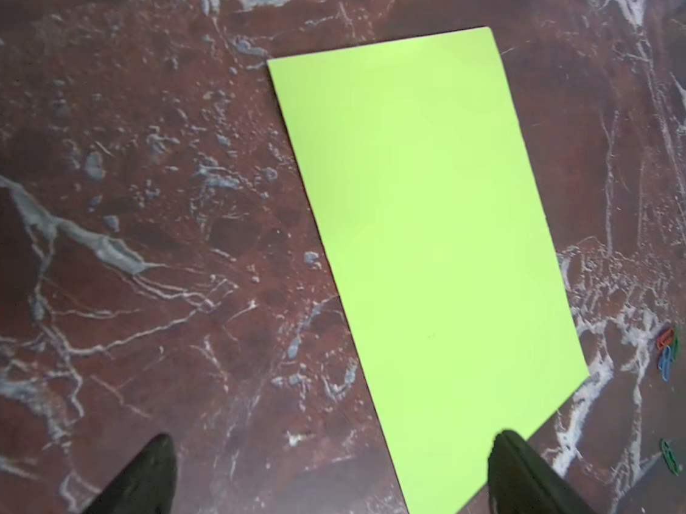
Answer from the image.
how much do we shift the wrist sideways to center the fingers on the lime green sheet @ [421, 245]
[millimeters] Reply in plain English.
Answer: From here, 43 mm to the right.
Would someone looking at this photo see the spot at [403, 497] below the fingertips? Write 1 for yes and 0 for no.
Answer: 1.
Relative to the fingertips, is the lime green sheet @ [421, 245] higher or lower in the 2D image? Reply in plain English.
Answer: The lime green sheet @ [421, 245] is higher in the 2D image.
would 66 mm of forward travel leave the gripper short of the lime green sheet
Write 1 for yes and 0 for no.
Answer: 1
